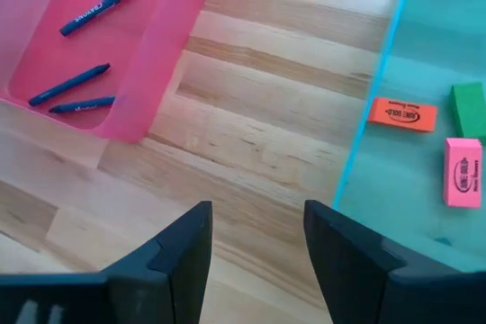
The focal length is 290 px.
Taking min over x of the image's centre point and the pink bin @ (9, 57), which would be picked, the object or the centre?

the object

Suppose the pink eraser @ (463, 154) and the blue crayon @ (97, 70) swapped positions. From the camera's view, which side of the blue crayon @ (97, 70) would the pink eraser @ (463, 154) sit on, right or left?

left

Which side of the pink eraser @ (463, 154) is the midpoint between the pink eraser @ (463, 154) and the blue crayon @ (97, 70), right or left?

left

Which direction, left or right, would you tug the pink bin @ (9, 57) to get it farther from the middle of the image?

left

